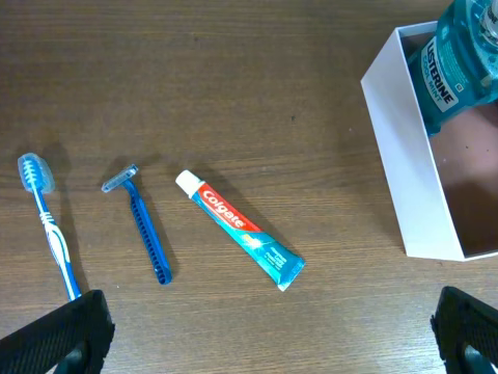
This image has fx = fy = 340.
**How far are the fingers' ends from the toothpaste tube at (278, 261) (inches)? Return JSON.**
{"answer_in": 9}

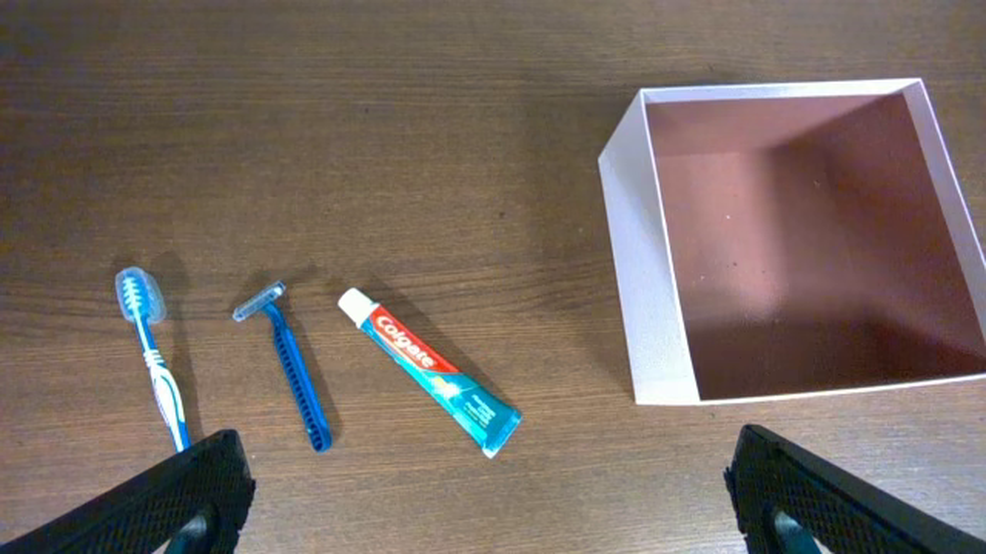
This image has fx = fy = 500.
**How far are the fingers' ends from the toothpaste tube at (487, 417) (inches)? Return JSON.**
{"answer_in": 10}

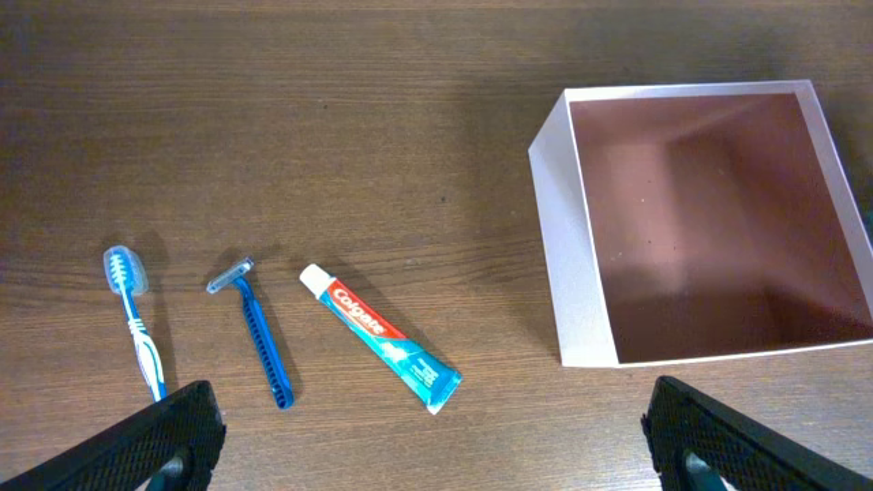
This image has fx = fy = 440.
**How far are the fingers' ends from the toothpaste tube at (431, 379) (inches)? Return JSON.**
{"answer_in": 10}

